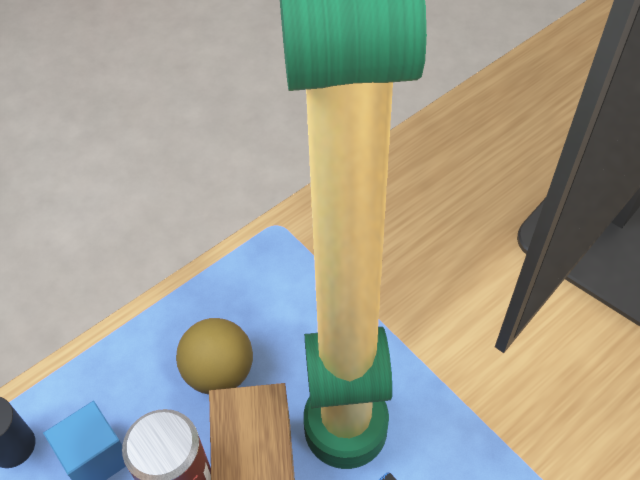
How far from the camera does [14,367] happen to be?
1.535 m

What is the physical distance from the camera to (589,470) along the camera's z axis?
0.681 meters

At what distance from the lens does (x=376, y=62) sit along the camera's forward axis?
1.136ft

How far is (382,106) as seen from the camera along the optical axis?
382 millimetres

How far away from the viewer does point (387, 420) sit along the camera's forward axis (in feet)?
2.215

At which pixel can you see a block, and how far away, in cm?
[86,445], 64.6 cm

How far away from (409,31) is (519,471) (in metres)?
0.462

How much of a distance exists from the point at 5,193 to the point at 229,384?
1265 mm

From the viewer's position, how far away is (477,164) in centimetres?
87.3

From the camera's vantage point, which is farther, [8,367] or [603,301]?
[8,367]

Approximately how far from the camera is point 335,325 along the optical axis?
0.522 metres

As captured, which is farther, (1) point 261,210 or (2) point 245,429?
(1) point 261,210

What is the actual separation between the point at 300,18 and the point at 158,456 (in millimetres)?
342

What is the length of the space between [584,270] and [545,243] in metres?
0.339

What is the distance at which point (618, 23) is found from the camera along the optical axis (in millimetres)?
337

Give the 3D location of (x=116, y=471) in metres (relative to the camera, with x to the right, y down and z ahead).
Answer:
(-0.171, 0.195, 0.683)

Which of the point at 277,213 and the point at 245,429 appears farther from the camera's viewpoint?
the point at 277,213

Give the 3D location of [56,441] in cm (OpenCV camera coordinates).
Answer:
(-21.0, 16.1, 64.9)
